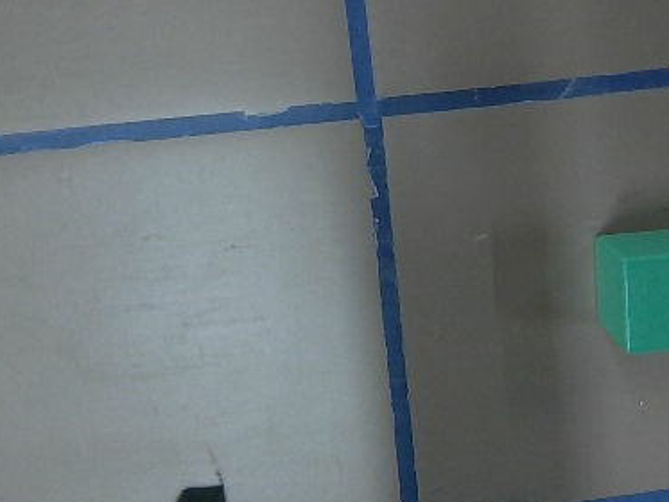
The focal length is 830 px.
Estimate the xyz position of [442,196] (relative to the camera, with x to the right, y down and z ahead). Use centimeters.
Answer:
(5.6, -2.9, 43.1)

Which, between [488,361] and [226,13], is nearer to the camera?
[226,13]

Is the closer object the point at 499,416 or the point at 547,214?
the point at 547,214

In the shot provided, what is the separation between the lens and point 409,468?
1.541ft

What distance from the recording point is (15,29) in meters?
0.414

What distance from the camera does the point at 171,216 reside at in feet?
1.429

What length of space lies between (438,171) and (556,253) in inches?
3.09

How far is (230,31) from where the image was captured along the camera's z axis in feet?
1.352

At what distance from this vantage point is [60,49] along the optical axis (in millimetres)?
416

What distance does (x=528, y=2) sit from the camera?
40.5 cm

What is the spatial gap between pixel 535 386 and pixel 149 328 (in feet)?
0.689

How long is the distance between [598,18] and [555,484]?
259 millimetres

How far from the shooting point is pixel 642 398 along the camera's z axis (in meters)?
0.457

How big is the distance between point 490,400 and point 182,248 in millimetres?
186

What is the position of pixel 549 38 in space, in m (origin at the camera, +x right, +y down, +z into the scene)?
(0.109, -0.108, 0.409)

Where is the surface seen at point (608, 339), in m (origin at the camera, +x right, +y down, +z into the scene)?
(0.150, 0.049, 0.449)

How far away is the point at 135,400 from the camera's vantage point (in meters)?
0.461

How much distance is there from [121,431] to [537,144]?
270 mm

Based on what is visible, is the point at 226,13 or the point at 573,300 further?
the point at 573,300

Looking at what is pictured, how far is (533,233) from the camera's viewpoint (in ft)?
1.427

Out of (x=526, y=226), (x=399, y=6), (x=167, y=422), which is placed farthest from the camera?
(x=167, y=422)

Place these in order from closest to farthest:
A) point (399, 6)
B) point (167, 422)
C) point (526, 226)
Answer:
point (399, 6) < point (526, 226) < point (167, 422)

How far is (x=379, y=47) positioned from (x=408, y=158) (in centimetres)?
5.8
